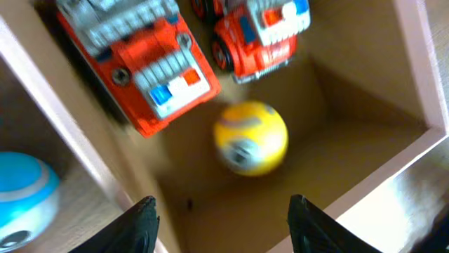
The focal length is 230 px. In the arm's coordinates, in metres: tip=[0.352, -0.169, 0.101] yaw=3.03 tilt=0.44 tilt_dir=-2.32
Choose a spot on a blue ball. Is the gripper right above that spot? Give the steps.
Blue ball: at (29, 178)
Going straight down, the gripper lands at: (190, 152)
Offset right in the picture ~ -0.103 m
Offset up in the picture ~ -0.004 m
Picture right, in the arm's axes = (cos(yaw), sin(yaw)) = (cos(3.03), sin(3.03)) = (-0.994, 0.111)
Picture up, in the arm's axes = (-sin(yaw), cos(yaw)) = (-0.111, -0.994)
Move = offset right * picture right + offset up * picture up = -0.103 * (-0.994, 0.111) + (-0.004) * (-0.111, -0.994) = (0.103, -0.007) m
Target = tip + move = (0.352, -0.169) + (0.103, -0.007) = (0.455, -0.176) m
Length of the move = sqrt(0.103**2 + (-0.007)**2) = 0.103 m
Lined up (within 0.02 m)? 0.103 >= 0.02, so no
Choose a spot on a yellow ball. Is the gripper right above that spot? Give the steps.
Yellow ball: at (250, 128)
Going straight down, the gripper lands at: (190, 152)
Offset right in the picture ~ 0.038 m
Offset up in the picture ~ 0.024 m
Picture right, in the arm's axes = (cos(yaw), sin(yaw)) = (cos(3.03), sin(3.03)) = (-0.994, 0.111)
Picture up, in the arm's axes = (-sin(yaw), cos(yaw)) = (-0.111, -0.994)
Move = offset right * picture right + offset up * picture up = 0.038 * (-0.994, 0.111) + 0.024 * (-0.111, -0.994) = (-0.040, -0.020) m
Target = tip + move = (0.352, -0.169) + (-0.040, -0.020) = (0.312, -0.189) m
Length of the move = sqrt((-0.040)**2 + (-0.020)**2) = 0.045 m
Lined up (within 0.02 m)? 0.045 >= 0.02, so no
